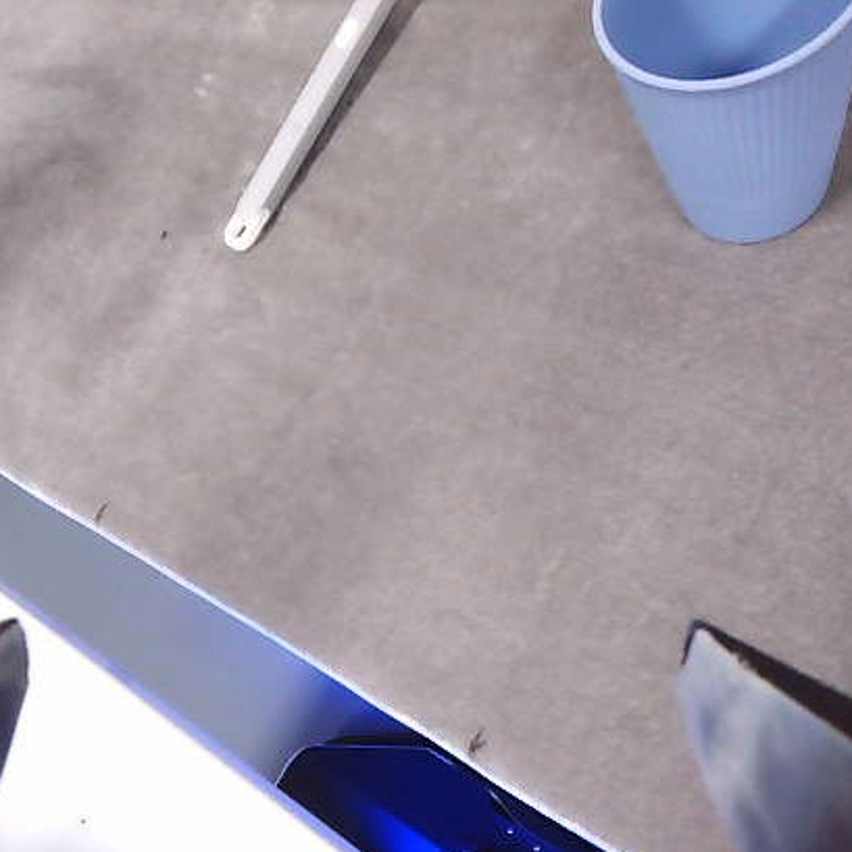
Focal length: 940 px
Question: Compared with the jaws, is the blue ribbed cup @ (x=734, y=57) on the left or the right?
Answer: It's right for the blue ribbed cup @ (x=734, y=57).

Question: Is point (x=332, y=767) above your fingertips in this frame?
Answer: No.

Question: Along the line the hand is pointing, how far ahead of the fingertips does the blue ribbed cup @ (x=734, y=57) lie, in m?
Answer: About 0.269 metres, forward only.

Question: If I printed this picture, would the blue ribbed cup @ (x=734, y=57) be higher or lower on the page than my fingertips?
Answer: The blue ribbed cup @ (x=734, y=57) is higher in the picture.

